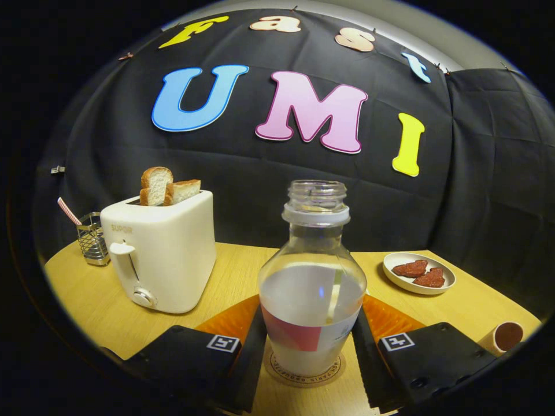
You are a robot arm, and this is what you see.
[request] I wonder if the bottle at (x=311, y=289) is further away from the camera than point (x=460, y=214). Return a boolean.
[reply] false
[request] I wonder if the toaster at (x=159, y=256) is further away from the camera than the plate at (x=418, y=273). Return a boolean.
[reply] false
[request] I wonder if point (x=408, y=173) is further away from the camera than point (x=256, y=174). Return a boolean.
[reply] true
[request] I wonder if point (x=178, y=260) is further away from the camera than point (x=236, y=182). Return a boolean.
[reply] false
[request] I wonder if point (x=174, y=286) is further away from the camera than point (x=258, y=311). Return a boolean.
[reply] true
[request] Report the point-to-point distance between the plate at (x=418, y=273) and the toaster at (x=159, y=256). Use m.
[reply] 0.490 m
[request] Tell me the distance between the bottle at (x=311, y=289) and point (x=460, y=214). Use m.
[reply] 1.029 m
